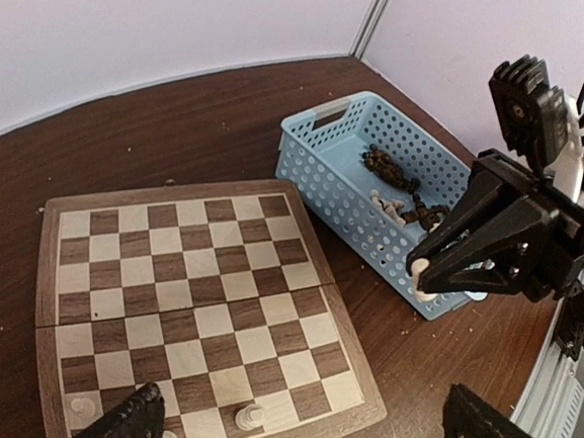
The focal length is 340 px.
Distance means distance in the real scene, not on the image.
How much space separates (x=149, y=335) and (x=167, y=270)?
0.210 feet

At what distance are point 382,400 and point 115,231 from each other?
0.982ft

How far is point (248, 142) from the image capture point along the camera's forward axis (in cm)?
47.2

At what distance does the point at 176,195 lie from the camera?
13.83 inches

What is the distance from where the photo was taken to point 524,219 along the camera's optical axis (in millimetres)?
156

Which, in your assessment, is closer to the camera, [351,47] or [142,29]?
[142,29]

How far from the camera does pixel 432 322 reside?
14.54 inches

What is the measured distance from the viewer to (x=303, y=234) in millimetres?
365

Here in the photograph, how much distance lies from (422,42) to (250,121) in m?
0.503

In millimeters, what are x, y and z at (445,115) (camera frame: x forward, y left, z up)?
(733, -365, 249)

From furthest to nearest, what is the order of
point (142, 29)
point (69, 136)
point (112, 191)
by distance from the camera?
point (142, 29), point (69, 136), point (112, 191)

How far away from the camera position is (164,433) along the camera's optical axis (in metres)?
0.208

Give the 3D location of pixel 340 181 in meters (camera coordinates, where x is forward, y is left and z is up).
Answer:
(0.358, -0.051, 0.040)

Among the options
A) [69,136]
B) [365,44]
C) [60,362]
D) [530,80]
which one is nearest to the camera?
[530,80]

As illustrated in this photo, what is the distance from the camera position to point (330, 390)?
26.9 cm

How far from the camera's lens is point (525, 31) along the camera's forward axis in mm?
509

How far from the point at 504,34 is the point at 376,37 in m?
0.340

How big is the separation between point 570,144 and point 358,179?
0.350 m

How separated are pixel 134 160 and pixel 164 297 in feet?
0.672

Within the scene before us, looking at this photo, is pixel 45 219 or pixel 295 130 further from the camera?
pixel 295 130

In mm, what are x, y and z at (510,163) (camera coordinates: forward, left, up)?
(193, -145, 38)

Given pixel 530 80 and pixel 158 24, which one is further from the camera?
pixel 158 24

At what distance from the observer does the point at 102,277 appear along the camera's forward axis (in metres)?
0.272
